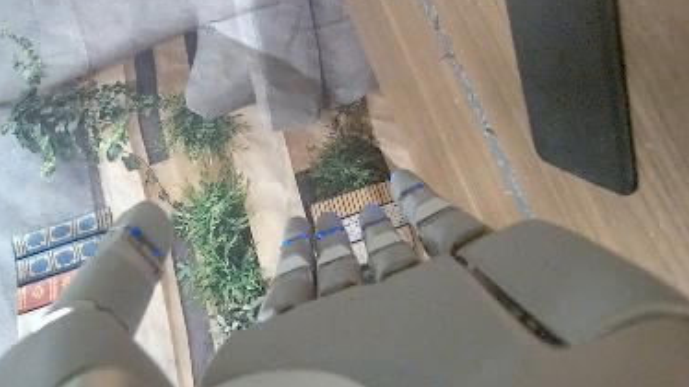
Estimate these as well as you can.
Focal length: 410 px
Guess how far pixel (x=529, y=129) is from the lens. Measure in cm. Approximately 23.7 cm.
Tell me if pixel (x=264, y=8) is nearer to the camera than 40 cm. No.
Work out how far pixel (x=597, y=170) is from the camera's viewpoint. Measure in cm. Approximately 18.5 cm.
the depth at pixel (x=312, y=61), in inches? Approximately 23.6 in.
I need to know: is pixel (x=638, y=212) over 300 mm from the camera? No.
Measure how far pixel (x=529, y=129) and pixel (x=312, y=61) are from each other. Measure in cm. Approximately 41.8 cm.
